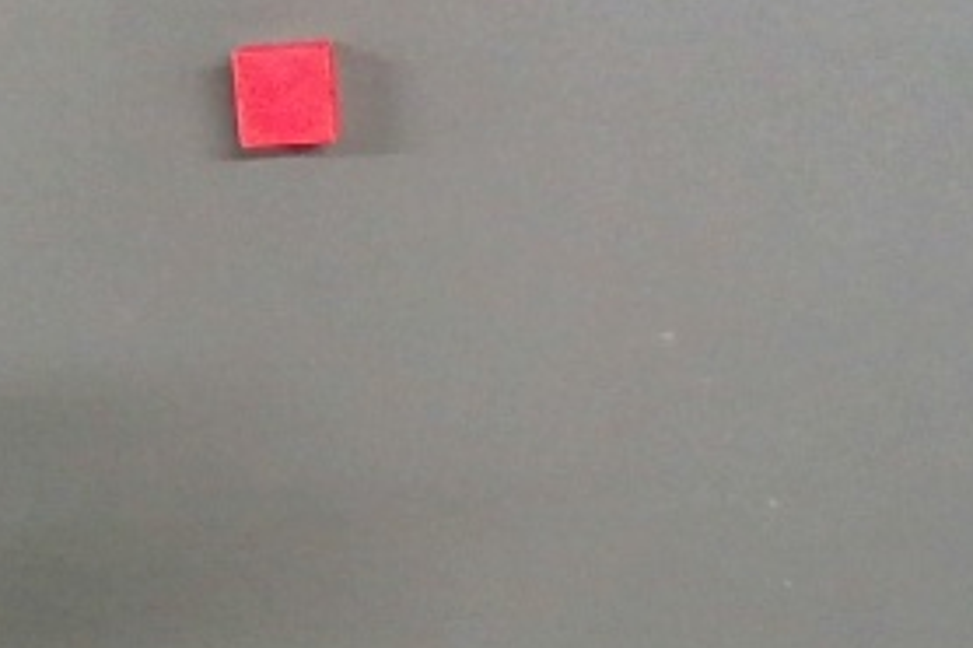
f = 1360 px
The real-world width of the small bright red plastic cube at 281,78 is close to 1.6 inches.
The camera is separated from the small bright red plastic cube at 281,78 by 20.4 inches.
